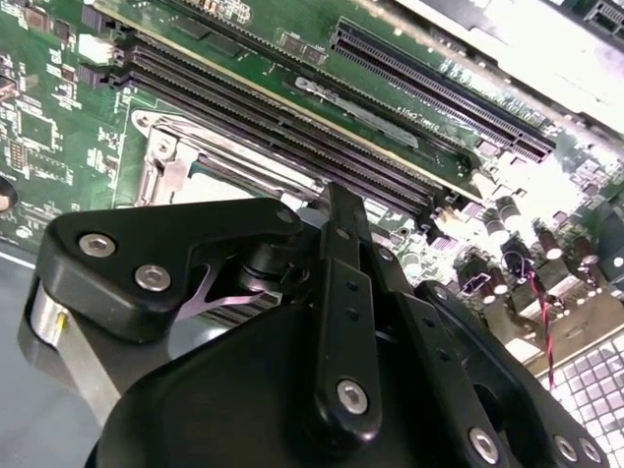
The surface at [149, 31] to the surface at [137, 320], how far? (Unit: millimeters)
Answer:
86 mm
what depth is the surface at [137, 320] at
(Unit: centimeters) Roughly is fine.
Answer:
7 cm
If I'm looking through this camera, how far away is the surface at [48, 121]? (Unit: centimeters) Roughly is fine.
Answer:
17 cm
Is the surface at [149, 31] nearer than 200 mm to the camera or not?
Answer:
Yep
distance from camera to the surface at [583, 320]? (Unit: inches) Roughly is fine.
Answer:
7 in
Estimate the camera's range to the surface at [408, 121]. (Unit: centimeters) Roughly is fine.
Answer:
15 cm
